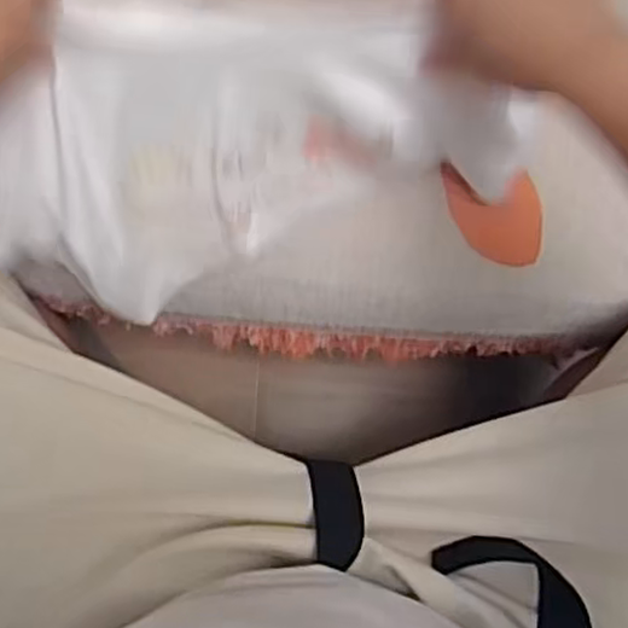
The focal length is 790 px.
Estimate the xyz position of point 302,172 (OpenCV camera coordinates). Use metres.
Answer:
(-0.009, -0.107, 0.583)

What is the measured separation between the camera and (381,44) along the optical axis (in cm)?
49.8

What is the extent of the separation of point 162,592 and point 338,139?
312 mm

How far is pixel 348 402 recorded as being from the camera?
1.093m

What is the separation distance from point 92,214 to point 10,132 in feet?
0.242

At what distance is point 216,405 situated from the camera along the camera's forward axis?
106.0cm

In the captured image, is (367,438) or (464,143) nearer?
(464,143)

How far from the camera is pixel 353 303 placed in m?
0.706

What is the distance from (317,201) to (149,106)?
0.169 m

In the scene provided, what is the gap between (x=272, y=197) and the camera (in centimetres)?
59.4

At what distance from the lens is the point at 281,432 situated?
1095 millimetres

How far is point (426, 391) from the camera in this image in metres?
1.081

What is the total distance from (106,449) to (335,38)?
32.7 cm

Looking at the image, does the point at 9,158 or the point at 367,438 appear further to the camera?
the point at 367,438

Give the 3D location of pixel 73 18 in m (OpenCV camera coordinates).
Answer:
(-0.144, -0.176, 0.449)

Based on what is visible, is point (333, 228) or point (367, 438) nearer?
point (333, 228)

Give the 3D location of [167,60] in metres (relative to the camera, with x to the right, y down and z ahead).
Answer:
(-0.092, -0.159, 0.477)

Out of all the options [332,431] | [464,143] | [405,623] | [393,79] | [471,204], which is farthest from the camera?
[332,431]

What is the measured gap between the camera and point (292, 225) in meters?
0.626

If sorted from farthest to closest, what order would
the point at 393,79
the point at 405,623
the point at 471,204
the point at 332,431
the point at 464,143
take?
the point at 332,431, the point at 471,204, the point at 464,143, the point at 393,79, the point at 405,623

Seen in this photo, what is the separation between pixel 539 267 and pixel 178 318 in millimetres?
334

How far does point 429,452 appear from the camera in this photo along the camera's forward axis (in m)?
0.603

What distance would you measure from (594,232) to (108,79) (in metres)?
0.407
